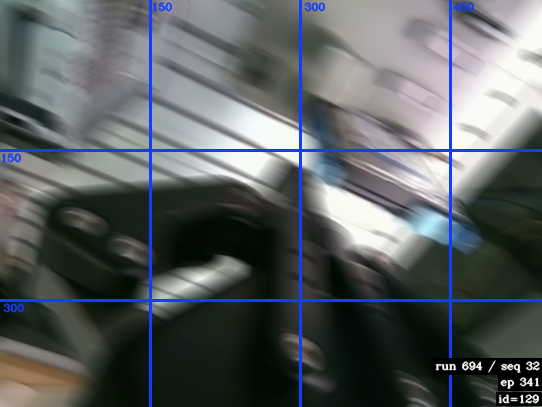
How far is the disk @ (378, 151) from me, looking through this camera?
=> Looking through the camera, the disk @ (378, 151) is about 25.5 cm away.
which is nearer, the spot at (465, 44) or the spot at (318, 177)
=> Between the spot at (465, 44) and the spot at (318, 177), the one more in the foreground is the spot at (318, 177).
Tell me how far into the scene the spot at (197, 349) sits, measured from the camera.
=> The camera's distance to the spot at (197, 349) comes out to 6.4 cm.
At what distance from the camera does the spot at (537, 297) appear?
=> Seen from the camera, the spot at (537, 297) lies at a depth of 156.0 cm.
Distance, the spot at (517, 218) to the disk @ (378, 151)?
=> Measured point to point, the spot at (517, 218) and the disk @ (378, 151) are 142.2 cm apart.
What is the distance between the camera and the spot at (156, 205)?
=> Looking through the camera, the spot at (156, 205) is about 9.0 cm away.
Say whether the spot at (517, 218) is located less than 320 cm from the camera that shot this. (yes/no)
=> yes
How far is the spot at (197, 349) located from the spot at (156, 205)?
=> A straight line from the spot at (197, 349) to the spot at (156, 205) would be 4.1 cm long.
